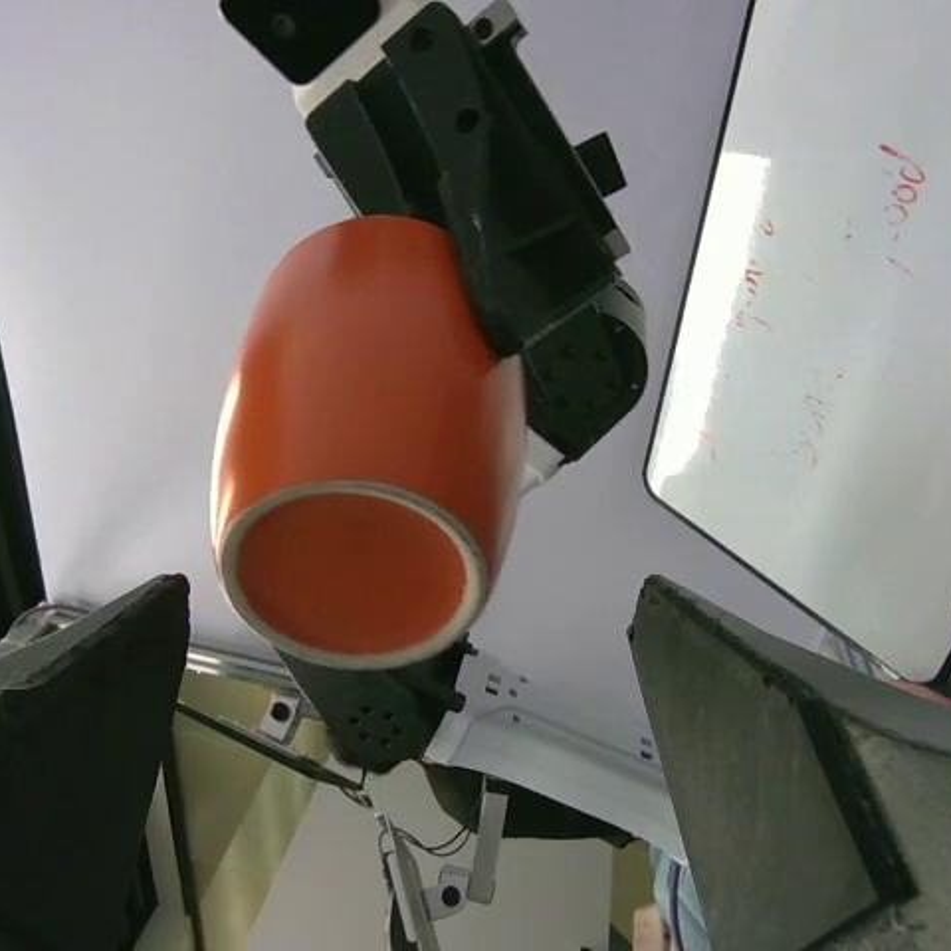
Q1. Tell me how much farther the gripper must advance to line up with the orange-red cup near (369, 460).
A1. 0.018 m

